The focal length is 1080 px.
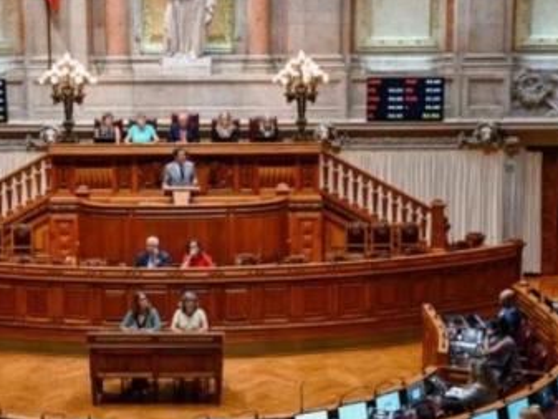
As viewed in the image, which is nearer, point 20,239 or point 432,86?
point 20,239

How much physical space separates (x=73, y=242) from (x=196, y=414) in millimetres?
5005

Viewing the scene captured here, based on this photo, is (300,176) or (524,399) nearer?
(524,399)

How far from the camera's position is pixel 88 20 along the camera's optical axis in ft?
62.2

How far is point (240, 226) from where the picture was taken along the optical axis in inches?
612

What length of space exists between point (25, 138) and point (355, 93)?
5832 millimetres

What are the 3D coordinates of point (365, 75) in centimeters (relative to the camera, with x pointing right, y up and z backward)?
(151, 236, -1912)

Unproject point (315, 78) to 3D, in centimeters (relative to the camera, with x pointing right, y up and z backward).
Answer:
(58, 209, -1729)

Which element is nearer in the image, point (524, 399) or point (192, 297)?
point (524, 399)

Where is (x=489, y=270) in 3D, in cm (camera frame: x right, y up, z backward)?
(287, -84, -1492)

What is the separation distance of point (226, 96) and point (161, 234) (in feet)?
14.2

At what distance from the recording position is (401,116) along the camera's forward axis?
1886 cm

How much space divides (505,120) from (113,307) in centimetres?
860

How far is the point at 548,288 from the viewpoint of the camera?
60.1 feet

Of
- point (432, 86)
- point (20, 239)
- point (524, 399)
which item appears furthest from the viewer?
point (432, 86)

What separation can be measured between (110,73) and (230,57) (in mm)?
2178

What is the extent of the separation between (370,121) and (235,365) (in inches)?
271

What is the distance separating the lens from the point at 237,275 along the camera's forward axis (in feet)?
44.1

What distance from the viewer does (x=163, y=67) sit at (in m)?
18.9

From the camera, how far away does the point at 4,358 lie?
1342cm

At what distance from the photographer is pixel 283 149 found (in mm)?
16604

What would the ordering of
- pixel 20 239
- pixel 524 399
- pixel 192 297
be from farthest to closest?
1. pixel 20 239
2. pixel 192 297
3. pixel 524 399

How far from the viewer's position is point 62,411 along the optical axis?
11459 millimetres
